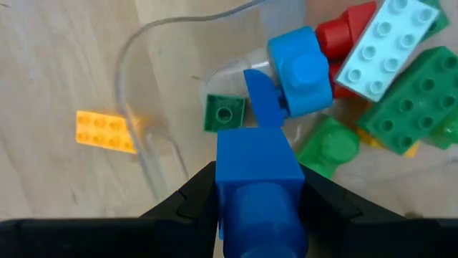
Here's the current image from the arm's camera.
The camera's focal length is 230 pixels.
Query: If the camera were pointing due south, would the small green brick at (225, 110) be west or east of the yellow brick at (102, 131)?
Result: west
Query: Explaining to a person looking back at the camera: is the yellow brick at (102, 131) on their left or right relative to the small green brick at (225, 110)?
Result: right
